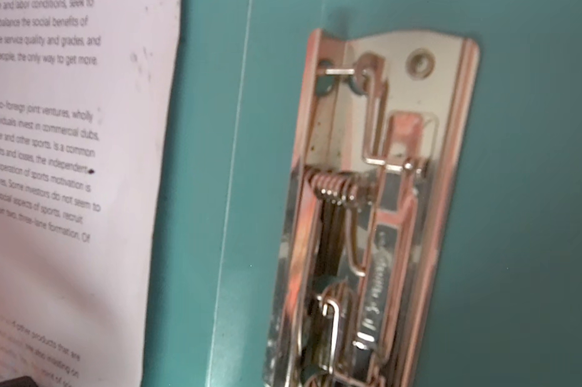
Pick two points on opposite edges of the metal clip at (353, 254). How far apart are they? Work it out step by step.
Real span ~ 3.5 cm
Edge pixels: (282, 243), (434, 267)
Apparent span = sqrt((434 - 282)**2 + (267 - 243)**2) = 154 px
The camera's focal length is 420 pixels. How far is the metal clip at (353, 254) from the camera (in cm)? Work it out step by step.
Distance from the camera = focal length * real span / apparent span = 420 * 3.5 / 154 = 9.5 cm
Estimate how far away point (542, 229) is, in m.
0.084
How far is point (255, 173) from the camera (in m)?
0.113
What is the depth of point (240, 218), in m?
0.117
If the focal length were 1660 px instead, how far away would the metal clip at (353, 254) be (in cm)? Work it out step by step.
Distance from the camera = focal length * real span / apparent span = 1660 * 3.5 / 154 = 37.7 cm
